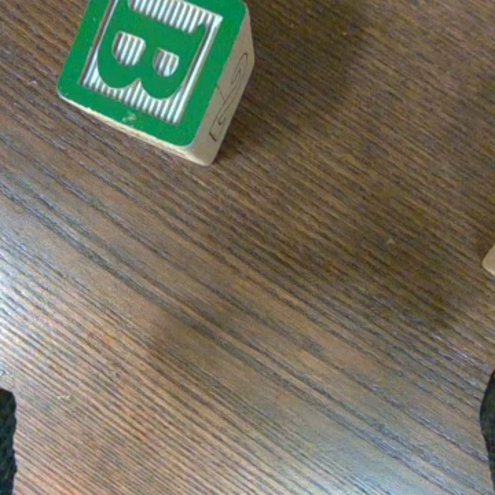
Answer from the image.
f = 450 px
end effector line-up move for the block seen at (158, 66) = Left by 1.5 centimeters, up by 6.5 centimeters.
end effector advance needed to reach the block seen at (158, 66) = 2.8 centimeters.
